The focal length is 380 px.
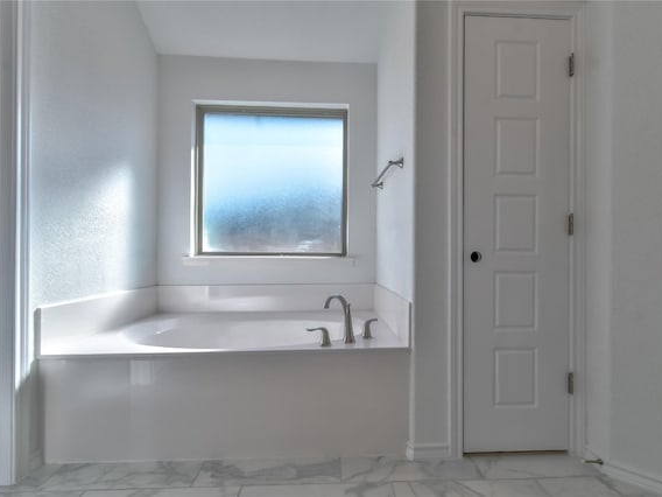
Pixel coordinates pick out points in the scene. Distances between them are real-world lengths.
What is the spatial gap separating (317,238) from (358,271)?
14.9 inches

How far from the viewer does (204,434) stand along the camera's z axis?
1.67 metres

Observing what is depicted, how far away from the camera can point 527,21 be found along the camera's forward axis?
172 cm

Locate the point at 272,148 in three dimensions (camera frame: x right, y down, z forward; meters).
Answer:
(-0.42, -0.71, 2.75)

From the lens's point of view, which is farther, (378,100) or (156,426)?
(378,100)

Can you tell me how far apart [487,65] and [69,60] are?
1.94 meters

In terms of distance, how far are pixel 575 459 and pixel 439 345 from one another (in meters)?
0.79

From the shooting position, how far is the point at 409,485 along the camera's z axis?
1.51 meters

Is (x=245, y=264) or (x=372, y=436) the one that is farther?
(x=245, y=264)

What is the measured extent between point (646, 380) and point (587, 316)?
316mm

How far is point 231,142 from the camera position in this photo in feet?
9.01

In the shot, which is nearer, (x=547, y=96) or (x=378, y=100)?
(x=547, y=96)

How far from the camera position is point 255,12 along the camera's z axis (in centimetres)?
240

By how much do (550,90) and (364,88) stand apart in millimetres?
1276

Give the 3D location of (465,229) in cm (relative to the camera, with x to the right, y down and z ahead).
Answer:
(61, -9, 171)

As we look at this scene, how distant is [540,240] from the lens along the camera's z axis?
1727 millimetres

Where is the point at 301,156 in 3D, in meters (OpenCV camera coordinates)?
(-0.21, -0.66, 2.76)

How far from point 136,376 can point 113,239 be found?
34.6 inches

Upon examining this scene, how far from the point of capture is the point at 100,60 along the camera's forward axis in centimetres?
205

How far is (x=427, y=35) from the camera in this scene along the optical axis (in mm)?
1695

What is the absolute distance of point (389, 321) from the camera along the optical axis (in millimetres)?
2082
